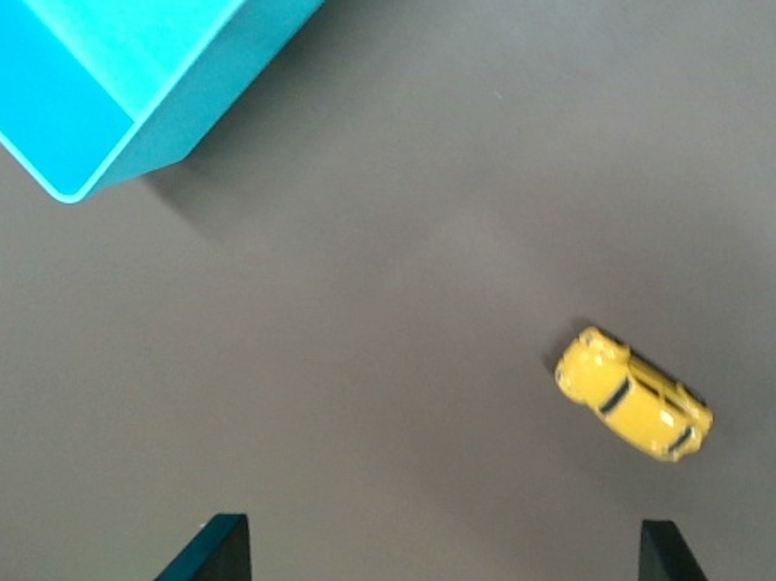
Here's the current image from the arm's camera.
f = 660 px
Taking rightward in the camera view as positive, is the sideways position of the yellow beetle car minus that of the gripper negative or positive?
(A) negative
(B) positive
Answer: B
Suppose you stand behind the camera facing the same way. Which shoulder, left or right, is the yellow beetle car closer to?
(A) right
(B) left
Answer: A
